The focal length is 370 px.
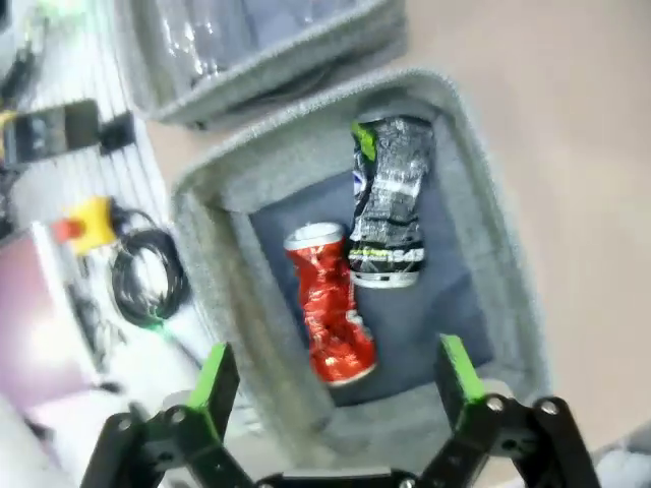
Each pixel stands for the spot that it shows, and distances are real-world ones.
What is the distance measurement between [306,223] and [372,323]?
106 mm

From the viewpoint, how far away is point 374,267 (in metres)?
0.26

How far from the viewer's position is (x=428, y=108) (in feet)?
0.87

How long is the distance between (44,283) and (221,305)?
0.52 m

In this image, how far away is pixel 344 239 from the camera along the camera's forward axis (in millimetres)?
278

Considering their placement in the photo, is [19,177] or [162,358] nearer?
[162,358]

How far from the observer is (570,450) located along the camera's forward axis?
67 mm

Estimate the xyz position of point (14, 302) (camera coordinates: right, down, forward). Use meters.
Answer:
(-0.615, 0.101, 0.534)

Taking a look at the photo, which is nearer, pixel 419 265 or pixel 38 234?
pixel 419 265

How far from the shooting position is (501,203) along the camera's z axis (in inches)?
8.38

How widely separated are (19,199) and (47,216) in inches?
4.61

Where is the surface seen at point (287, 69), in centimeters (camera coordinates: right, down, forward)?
(-2.8, -13.0, 24.1)

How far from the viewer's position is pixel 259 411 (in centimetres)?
26.9

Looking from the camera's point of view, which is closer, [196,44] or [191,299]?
[196,44]

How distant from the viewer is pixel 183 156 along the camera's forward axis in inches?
13.53

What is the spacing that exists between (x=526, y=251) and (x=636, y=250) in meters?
0.12

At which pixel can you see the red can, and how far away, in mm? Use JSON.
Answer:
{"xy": [328, 302], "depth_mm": 282}

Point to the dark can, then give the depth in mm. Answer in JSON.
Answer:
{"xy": [387, 202], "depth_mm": 258}

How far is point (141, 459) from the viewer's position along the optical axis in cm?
8.1
